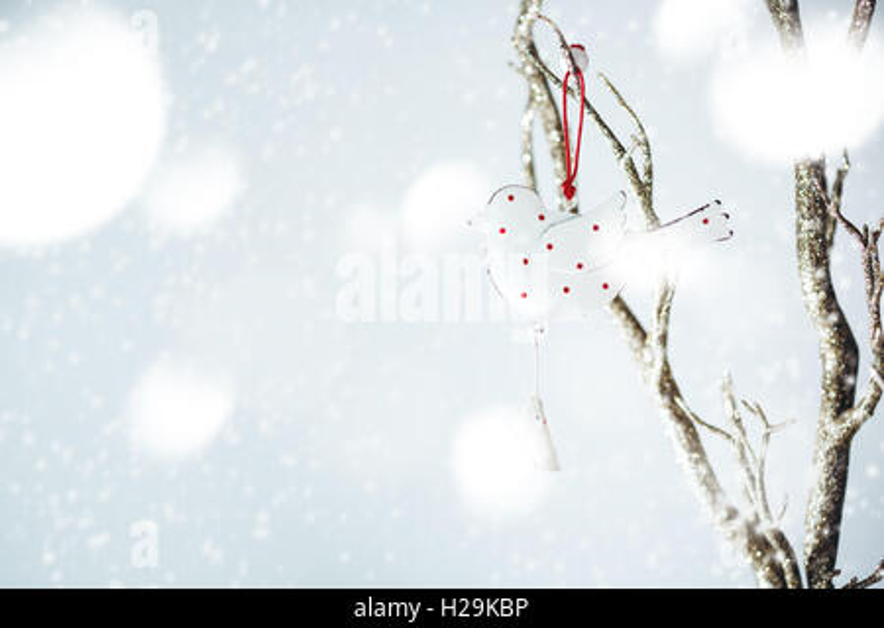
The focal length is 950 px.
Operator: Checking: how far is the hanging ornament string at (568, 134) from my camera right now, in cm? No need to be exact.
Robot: about 38 centimetres
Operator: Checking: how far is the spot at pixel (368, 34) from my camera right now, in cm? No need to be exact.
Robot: about 49 centimetres
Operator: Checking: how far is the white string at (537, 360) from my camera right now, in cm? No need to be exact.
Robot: about 36 centimetres
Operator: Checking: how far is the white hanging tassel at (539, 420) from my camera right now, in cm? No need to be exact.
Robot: about 36 centimetres
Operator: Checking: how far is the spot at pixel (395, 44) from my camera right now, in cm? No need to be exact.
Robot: about 49 centimetres
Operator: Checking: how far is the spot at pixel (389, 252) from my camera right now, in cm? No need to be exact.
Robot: about 48 centimetres
